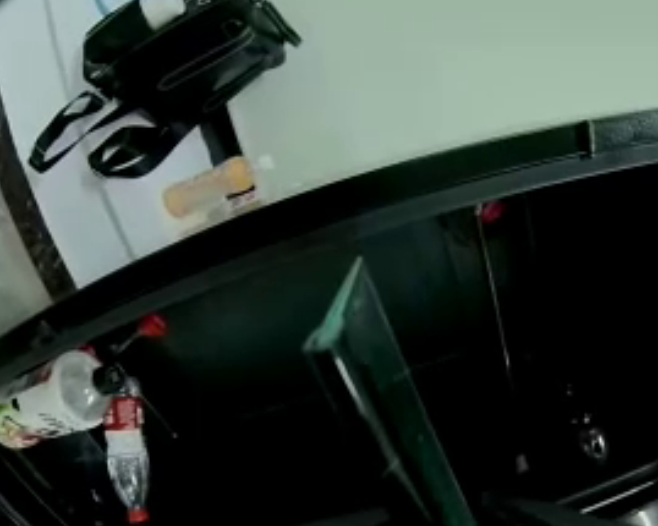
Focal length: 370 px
Judging by depth only, is pixel column 204, row 341 nearer to the viewer than pixel column 514, row 91? Answer yes or no.

yes

Which has the lower depth value, pixel column 426, row 253 or pixel column 380, row 62?

That's pixel column 426, row 253.

Given 38cm, is pixel column 341, row 25 nearer the camera than that? Answer yes or no.

no

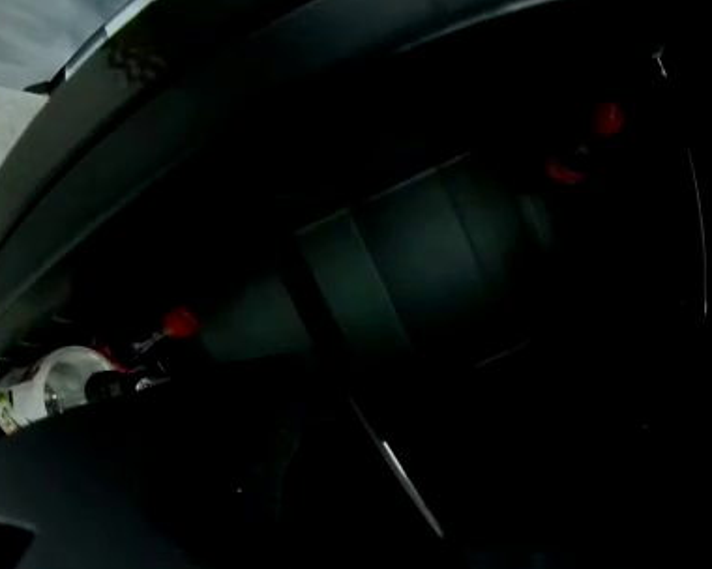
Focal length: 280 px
Judging by depth only, is pixel column 205, row 322 nearer to the viewer than pixel column 454, row 169? Answer yes or no.

no

Given 20cm, is pixel column 272, row 300 nearer the camera than that? Answer yes or no.

no

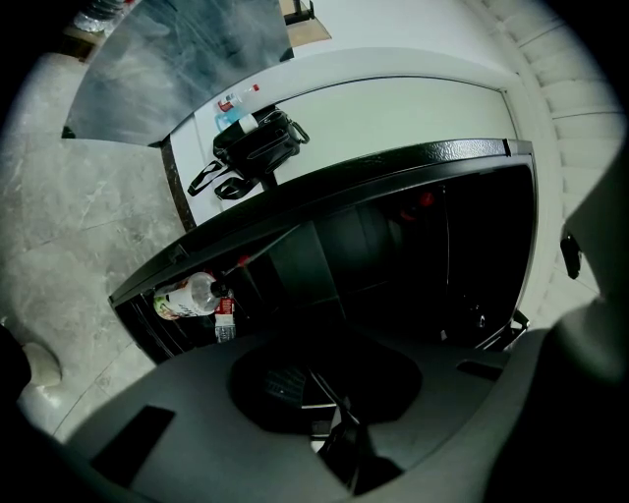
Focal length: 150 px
Judging by depth only, is pixel column 412, row 178 nearer to the viewer than pixel column 336, row 262? Answer yes or no.

yes

Given 60cm, is pixel column 326, row 244 nearer the camera than that? Answer yes or no.

yes

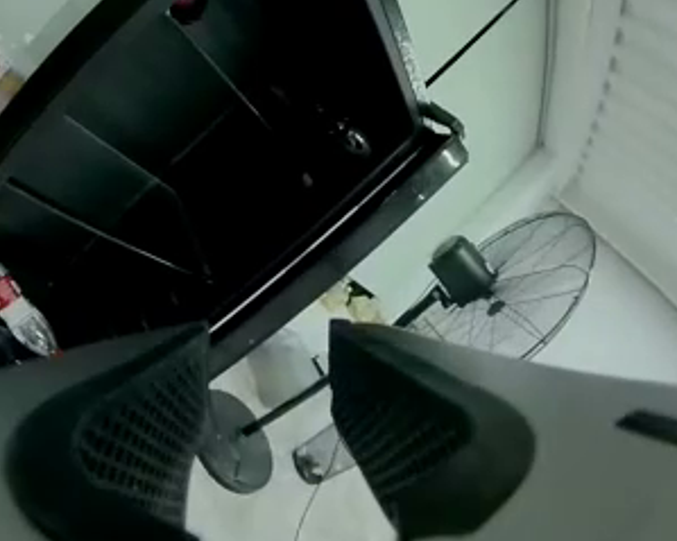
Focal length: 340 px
Judging by depth only, is pixel column 571, row 168 nearer to the viewer than pixel column 476, row 16? Answer yes or no.

no

Given 19cm, is pixel column 121, row 89 nearer the camera than that? Answer yes or no.

no

